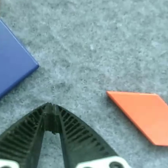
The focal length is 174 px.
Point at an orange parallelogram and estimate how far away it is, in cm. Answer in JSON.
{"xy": [150, 115], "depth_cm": 12.4}
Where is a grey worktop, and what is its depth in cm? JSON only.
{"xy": [98, 28], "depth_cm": 14.1}
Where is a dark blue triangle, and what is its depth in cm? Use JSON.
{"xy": [7, 63], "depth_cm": 12.6}
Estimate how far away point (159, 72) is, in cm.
13.7
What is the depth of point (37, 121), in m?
0.107
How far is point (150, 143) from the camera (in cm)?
13.0
